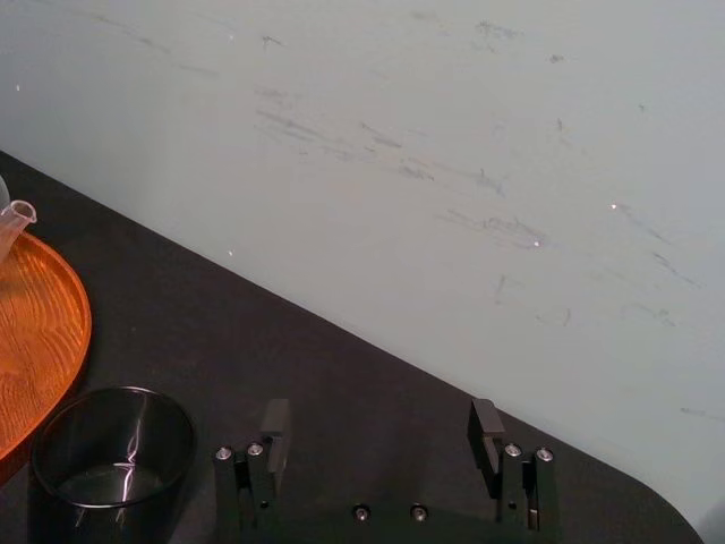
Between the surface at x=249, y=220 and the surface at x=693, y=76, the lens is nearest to the surface at x=693, y=76.
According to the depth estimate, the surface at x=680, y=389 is 0.384 m from the camera.
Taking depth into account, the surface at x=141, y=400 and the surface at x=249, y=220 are 0.252 m apart.
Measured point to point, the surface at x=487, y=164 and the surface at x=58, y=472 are 0.350 m apart.
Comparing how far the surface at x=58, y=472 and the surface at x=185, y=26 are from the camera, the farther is the surface at x=185, y=26.
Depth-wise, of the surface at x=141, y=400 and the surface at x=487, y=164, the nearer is the surface at x=141, y=400.
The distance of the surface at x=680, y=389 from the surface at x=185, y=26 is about 0.546 m.
